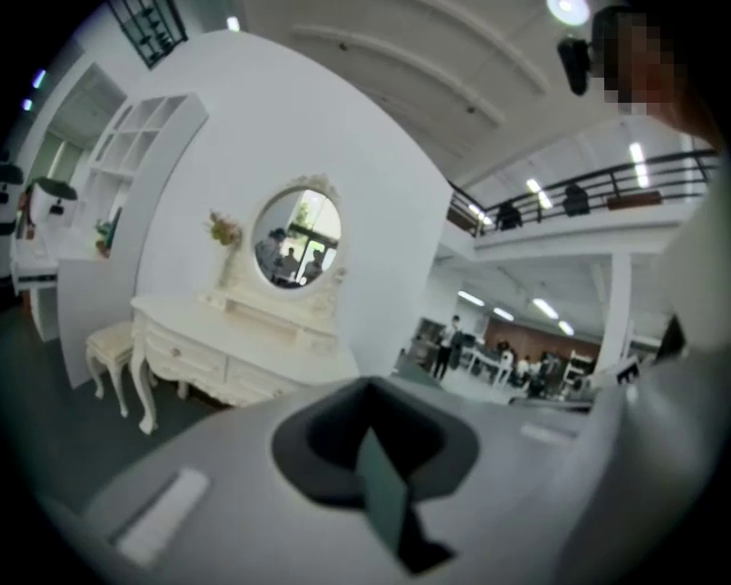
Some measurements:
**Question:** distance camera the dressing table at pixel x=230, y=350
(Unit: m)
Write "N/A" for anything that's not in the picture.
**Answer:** 0.480 m

